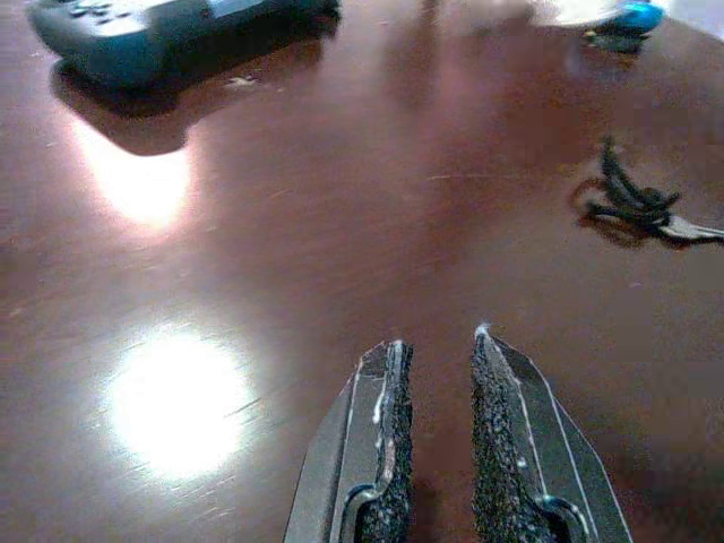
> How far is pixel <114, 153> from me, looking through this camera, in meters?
0.230 m
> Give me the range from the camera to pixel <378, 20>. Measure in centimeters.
38.9 cm
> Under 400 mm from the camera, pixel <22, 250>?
Yes
